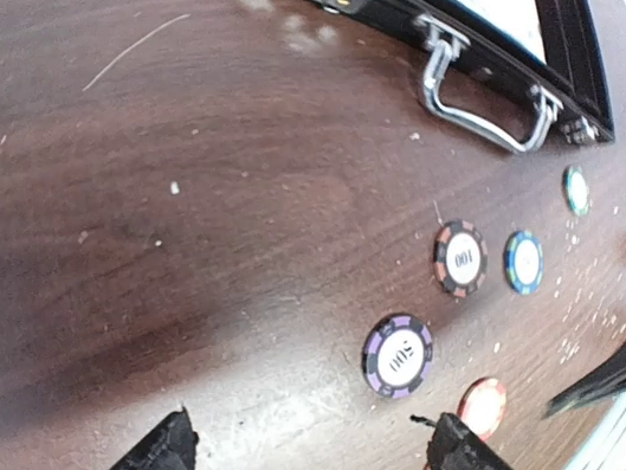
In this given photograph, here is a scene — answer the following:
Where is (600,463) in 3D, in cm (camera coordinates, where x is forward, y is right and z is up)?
(28.6, 29.2, -23.2)

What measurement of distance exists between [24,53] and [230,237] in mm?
115

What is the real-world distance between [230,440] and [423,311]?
0.109 m

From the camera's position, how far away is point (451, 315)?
19.9 cm

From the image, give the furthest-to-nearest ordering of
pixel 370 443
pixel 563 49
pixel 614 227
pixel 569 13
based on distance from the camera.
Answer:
pixel 614 227
pixel 569 13
pixel 563 49
pixel 370 443

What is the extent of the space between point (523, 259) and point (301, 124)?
161 mm

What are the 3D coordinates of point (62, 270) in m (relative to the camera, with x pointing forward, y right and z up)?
(0.123, -0.090, -0.013)

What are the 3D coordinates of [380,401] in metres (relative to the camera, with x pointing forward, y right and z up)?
(0.176, 0.032, -0.079)

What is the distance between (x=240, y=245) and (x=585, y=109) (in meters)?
0.252

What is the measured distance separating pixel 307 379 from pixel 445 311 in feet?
0.271

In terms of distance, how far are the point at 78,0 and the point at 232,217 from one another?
11.6 centimetres

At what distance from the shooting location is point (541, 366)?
0.235 metres

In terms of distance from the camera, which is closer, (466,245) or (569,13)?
(466,245)

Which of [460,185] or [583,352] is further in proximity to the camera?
[583,352]

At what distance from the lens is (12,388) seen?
110mm

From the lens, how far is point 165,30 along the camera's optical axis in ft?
0.472

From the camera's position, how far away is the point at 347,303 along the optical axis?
172 mm

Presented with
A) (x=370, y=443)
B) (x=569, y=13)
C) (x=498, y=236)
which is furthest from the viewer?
(x=569, y=13)

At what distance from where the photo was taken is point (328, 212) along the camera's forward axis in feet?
0.560

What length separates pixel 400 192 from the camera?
18.9 cm

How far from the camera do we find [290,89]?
0.167m

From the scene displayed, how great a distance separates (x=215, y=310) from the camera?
0.482 ft

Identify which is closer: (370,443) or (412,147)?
(370,443)
